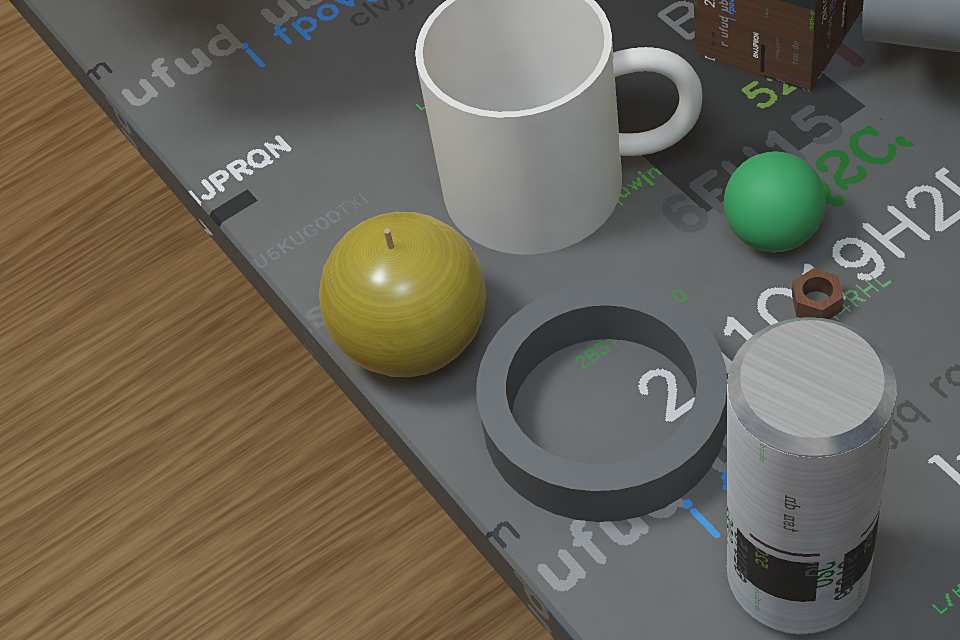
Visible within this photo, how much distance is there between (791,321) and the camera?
0.56 metres

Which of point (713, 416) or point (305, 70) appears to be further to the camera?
point (305, 70)

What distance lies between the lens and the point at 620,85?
0.81 metres

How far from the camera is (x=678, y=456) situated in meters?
0.66

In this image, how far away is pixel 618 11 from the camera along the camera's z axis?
2.767 ft

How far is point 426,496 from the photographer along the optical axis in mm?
1773

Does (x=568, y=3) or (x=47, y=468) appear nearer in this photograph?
(x=568, y=3)

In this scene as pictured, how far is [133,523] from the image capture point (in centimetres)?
179.4

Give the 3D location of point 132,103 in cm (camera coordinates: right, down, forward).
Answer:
(-17.0, -10.6, 84.4)

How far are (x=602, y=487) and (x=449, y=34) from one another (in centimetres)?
21.3

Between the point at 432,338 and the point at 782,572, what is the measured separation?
172 millimetres

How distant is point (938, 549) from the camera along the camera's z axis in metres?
0.66

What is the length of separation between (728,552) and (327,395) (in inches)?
49.35

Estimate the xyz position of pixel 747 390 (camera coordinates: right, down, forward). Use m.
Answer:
(0.085, 0.022, 0.548)

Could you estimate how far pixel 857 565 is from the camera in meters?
0.61

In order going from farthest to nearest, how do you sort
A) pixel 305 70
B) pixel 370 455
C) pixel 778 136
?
pixel 370 455 > pixel 305 70 > pixel 778 136

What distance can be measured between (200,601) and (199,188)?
1.00 metres
